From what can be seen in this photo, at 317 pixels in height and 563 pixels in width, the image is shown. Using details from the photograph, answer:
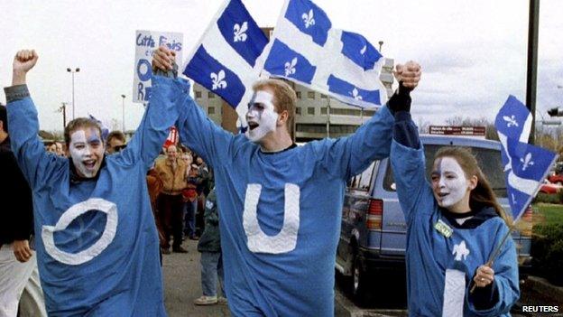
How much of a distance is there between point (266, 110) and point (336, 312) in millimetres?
4570

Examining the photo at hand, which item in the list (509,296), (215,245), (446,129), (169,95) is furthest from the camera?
(446,129)

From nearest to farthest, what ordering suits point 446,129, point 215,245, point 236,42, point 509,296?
point 509,296
point 236,42
point 215,245
point 446,129

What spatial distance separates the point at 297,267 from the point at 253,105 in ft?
3.07

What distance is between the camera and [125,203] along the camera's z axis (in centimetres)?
412

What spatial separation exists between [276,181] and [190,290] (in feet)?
18.9

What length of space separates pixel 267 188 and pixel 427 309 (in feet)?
3.32

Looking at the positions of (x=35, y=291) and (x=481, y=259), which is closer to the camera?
(x=481, y=259)

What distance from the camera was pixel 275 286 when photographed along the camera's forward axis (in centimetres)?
387

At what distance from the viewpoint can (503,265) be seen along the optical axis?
353 centimetres

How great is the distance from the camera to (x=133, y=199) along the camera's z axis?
4172 mm

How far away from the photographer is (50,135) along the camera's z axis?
1845 inches

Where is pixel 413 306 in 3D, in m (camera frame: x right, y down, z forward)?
(0.66, 0.73, 3.73)

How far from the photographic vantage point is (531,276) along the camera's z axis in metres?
10.0

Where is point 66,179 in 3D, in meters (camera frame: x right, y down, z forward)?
(-1.18, 0.11, 4.12)

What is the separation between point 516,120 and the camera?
3.88 m

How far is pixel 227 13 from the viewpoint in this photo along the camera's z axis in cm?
542

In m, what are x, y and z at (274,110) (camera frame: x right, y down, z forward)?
(-0.04, -0.26, 4.12)

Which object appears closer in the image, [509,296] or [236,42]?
[509,296]

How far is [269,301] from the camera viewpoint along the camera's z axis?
387 centimetres

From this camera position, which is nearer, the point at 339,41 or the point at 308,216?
the point at 308,216

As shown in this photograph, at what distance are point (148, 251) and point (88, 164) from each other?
0.58m

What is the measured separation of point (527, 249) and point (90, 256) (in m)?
5.55
